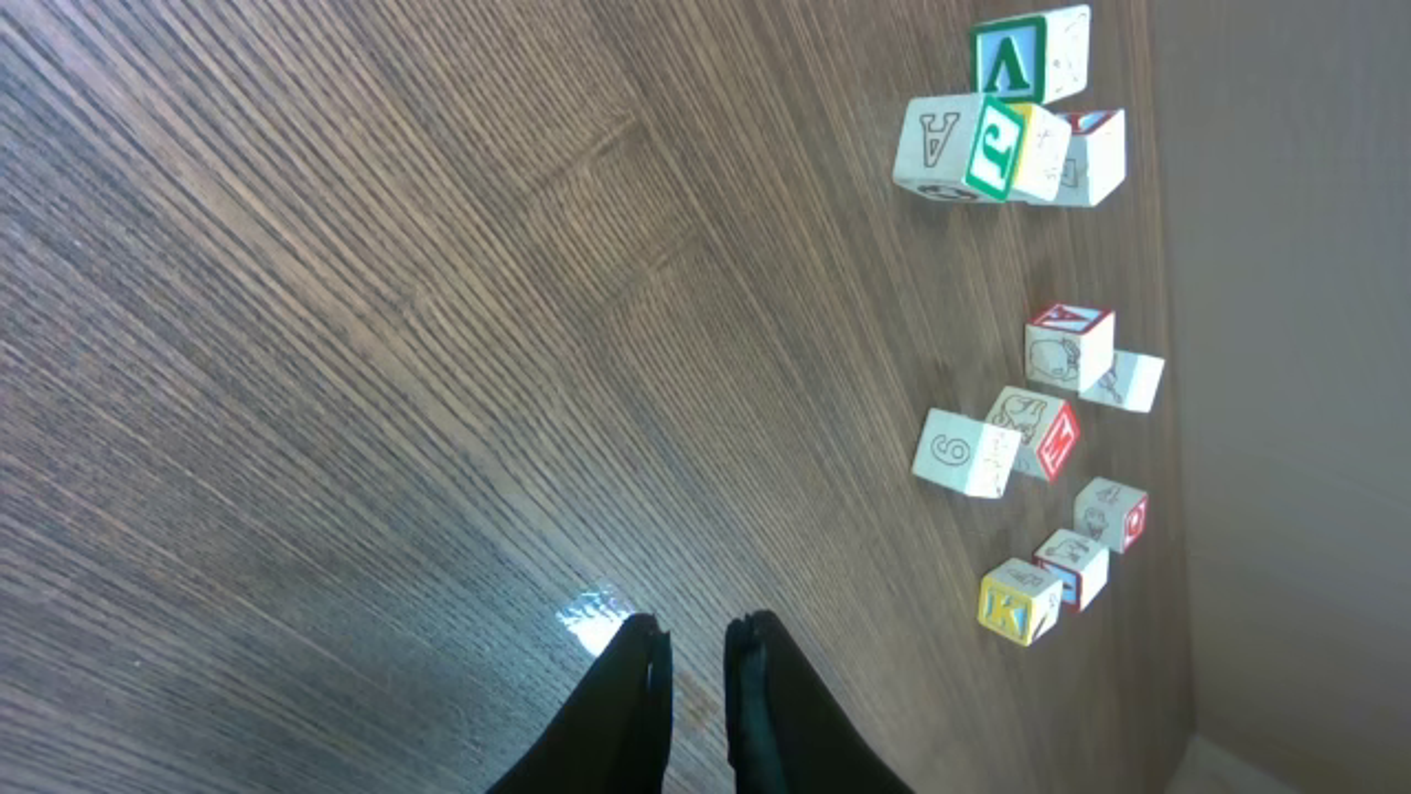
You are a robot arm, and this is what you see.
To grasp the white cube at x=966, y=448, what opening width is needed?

My estimate is 37 millimetres.

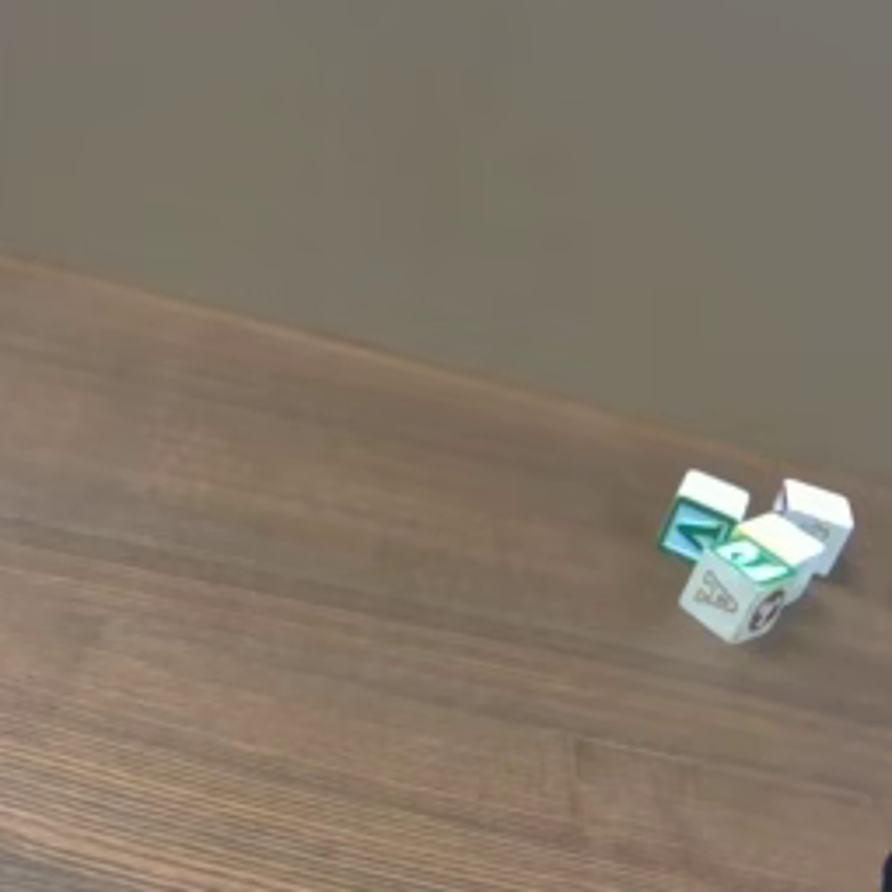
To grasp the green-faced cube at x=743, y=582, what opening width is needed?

My estimate is 37 millimetres.

